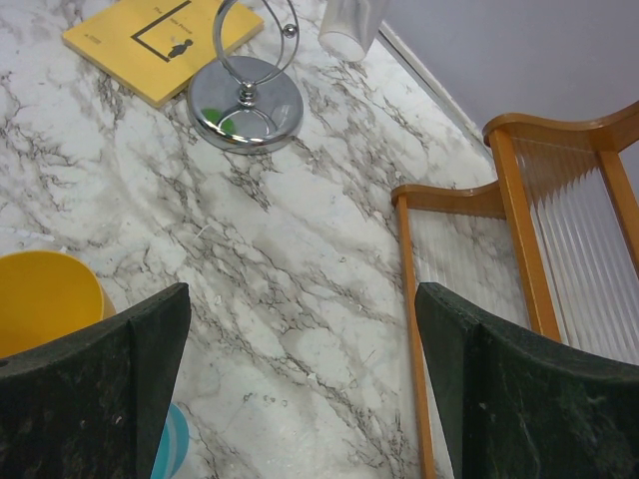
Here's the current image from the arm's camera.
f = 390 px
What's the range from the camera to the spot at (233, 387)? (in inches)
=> ~14.7 inches.
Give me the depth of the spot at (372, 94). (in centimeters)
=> ~57.5 centimeters.
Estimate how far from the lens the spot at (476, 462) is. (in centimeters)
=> ~9.5 centimeters.
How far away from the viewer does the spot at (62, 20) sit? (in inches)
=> ~19.6 inches.
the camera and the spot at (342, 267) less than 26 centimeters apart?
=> No.
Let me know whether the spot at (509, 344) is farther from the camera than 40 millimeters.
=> Yes.
